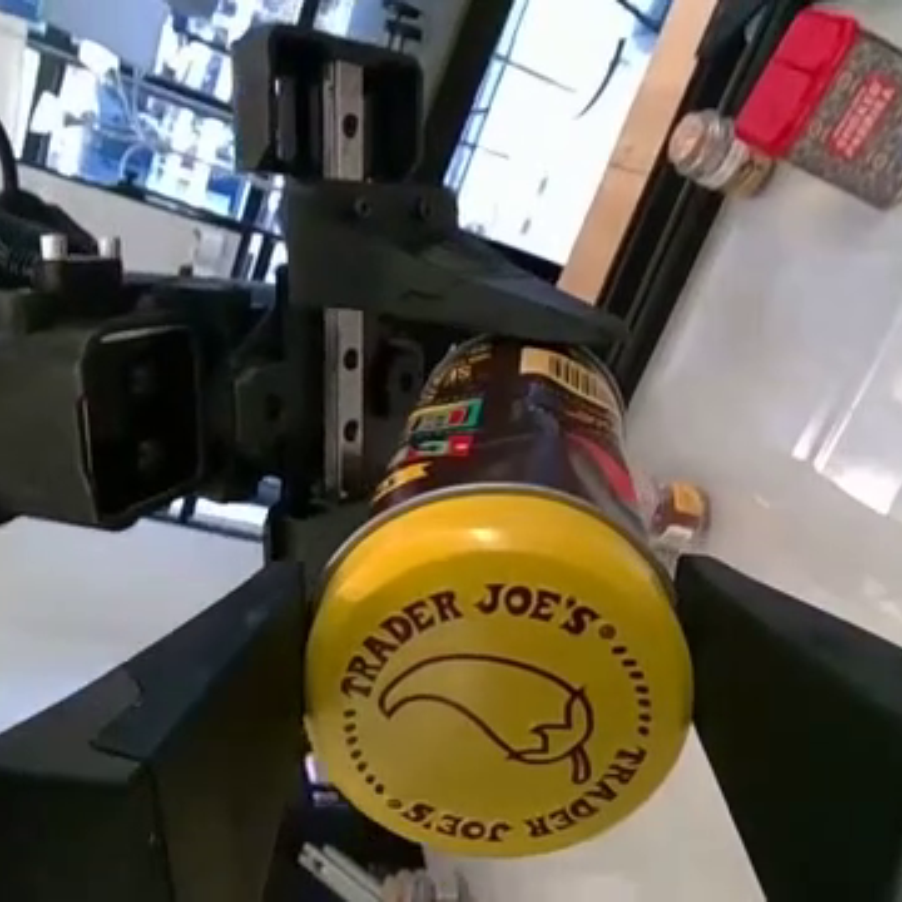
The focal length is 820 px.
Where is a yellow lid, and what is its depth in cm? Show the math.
Position in the image: (499, 665)
Opposite edges: (306, 673), (690, 673)
Size in the image = 690 - 306 = 384 px
True size ≈ 4.2 cm
Distance from the camera = focal length × true size / size in the image = 820 × 4.2 / 384 = 9.0 cm
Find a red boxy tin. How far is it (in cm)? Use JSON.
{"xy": [850, 111], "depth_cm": 38.0}
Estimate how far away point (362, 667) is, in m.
0.091
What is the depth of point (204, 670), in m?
0.073
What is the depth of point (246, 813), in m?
0.079
